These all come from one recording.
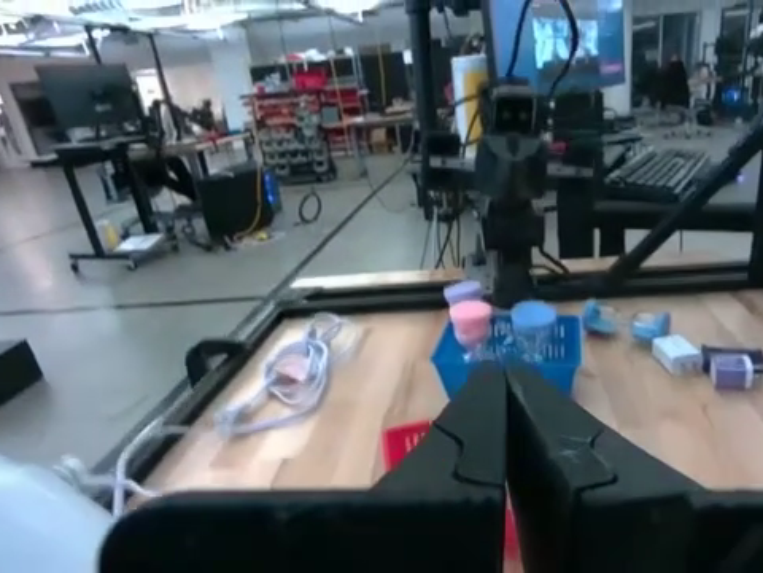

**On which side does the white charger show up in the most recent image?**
right

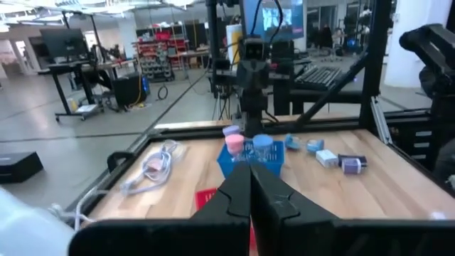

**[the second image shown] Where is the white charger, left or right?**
right

